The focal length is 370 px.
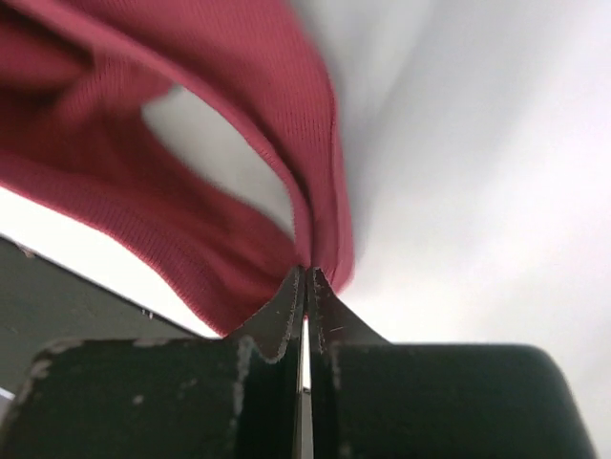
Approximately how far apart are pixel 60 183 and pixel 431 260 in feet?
0.519

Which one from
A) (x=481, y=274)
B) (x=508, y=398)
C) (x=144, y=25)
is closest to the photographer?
(x=508, y=398)

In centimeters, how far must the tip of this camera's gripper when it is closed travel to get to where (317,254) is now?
2.3

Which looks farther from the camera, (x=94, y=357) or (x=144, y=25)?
(x=144, y=25)

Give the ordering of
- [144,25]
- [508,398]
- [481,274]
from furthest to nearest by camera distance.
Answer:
[481,274], [144,25], [508,398]

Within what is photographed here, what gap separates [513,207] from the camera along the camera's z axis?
162 millimetres

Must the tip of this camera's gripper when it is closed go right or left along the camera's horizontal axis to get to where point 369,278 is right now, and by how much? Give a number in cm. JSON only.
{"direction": "right", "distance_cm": 3.1}

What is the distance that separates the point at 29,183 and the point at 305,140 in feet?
0.335

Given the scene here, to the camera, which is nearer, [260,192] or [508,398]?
[508,398]

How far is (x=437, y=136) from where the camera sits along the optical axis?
0.511 ft

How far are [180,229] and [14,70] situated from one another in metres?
0.084

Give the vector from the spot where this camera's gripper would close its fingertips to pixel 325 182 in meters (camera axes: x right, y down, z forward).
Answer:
(0.008, -0.038, 0.010)

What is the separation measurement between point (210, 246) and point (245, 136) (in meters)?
0.051

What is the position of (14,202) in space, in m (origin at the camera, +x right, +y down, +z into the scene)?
(-0.162, -0.016, 0.202)

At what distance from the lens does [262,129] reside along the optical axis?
15.4cm

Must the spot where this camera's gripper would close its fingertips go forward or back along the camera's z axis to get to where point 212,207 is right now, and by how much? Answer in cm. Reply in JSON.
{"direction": "forward", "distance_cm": 2.7}

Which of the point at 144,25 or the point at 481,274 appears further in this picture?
the point at 481,274

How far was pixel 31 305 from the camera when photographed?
0.227 meters

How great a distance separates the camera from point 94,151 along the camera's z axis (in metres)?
0.154

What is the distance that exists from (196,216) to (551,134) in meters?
0.154

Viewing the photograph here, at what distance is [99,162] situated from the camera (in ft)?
0.507

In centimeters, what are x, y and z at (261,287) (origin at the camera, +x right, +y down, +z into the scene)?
(-2.2, 2.5, 17.3)

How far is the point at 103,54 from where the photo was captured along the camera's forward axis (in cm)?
14.4

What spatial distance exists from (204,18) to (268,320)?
11.5 cm

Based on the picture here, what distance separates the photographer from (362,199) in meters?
0.171

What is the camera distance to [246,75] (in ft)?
0.482

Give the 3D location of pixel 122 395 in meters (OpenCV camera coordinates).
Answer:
(-0.016, 0.014, 0.032)
